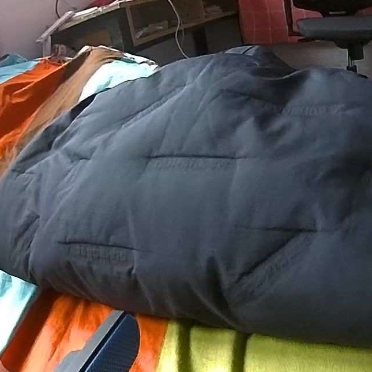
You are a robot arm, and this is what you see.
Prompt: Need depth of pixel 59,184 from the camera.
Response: ~28.9 cm.

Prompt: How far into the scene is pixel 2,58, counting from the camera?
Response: ~92.5 cm.

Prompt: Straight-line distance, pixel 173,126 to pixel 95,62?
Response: ~65.1 cm.

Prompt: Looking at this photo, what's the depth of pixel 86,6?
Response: ~127.3 cm.

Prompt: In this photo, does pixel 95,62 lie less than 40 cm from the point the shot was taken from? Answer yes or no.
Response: No.

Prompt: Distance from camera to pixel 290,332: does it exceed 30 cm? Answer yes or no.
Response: No.

